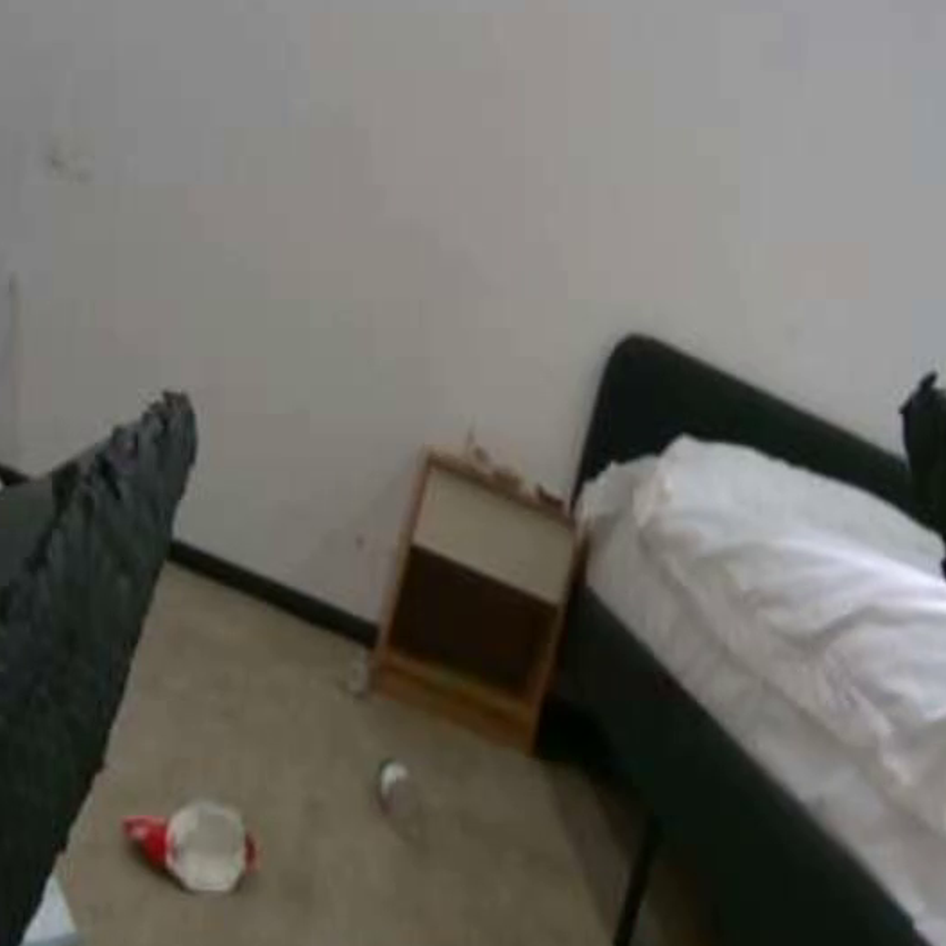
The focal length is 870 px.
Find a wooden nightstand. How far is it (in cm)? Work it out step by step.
Pixel: (466, 645)
Edges: (397, 580), (561, 619)
Span in the image = √((561 - 397)² + (619 - 580)²) = 169 px
Actual span ≈ 39.3 cm
Distance = focal length × actual span / span in the image = 870 × 39.3 / 169 = 202.3 cm
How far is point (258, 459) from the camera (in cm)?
224.7
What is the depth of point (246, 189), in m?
2.224
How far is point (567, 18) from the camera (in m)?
2.277
